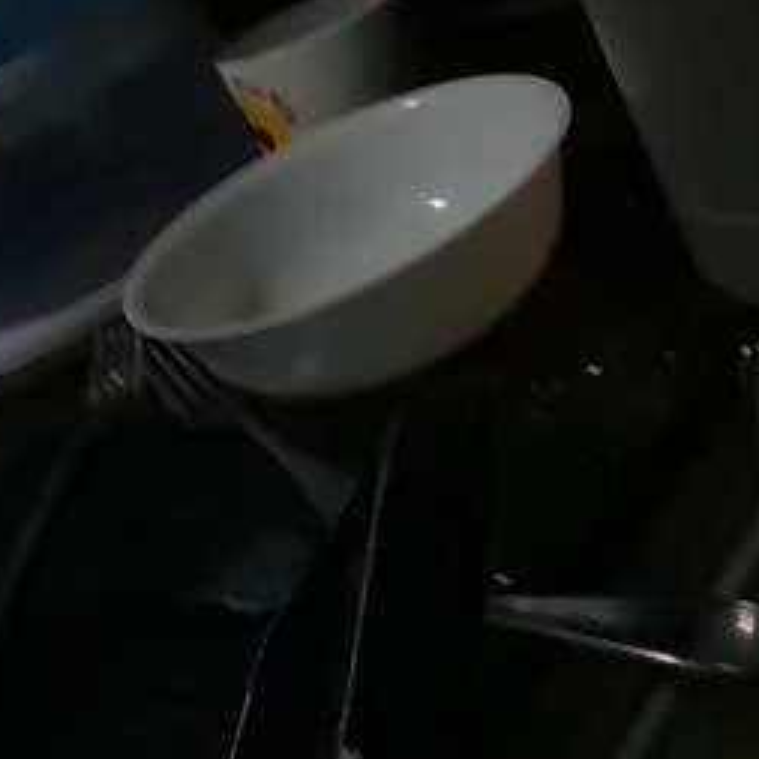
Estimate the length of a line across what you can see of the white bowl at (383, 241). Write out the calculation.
True span: about 12.4 cm
Opposite edges: (178, 344), (556, 155)
Span in pixels = sqrt((556 - 178)^2 + (344 - 155)^2) = 423 px
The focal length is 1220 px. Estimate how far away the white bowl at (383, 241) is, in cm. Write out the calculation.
Distance = focal length * true span / span in pixels = 1220 * 12.4 / 423 = 35.8 cm
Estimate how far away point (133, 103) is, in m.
0.512
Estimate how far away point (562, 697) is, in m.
0.251
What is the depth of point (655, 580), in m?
0.274
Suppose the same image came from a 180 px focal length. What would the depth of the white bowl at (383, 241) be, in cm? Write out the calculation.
Distance = focal length * true span / span in pixels = 180 * 12.4 / 423 = 5.3 cm
